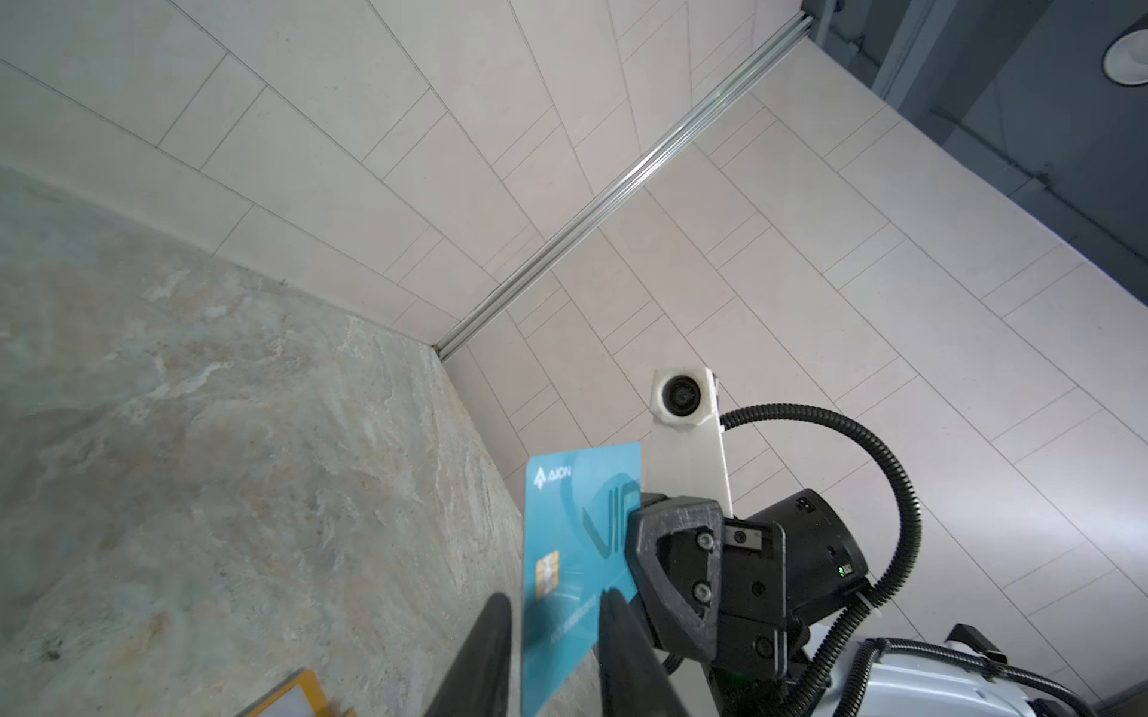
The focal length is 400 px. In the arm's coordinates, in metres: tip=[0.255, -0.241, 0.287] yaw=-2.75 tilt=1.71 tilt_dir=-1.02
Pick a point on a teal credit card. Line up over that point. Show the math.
Teal credit card: pixel (578, 527)
Spot straight below the gripper: (546, 616)
Error right in the image ≈ 0.000 m
Error up in the image ≈ 0.021 m
Image right, in the arm's axes = (cos(yaw), sin(yaw)) = (cos(-2.75), sin(-2.75)) = (-0.924, -0.382)
Image up, in the arm's axes = (-sin(yaw), cos(yaw)) = (0.382, -0.924)
Move = error right * image right + error up * image up = 0.000 * (-0.924, -0.382) + 0.021 * (0.382, -0.924) = (0.008, -0.019) m
Target = tip + move = (0.255, -0.241) + (0.008, -0.019) = (0.263, -0.260) m
Distance to move = sqrt(0.008^2 + (-0.019)^2) = 0.021 m
Lined up to begin with (within 0.02 m)? 0.021 >= 0.02, so no
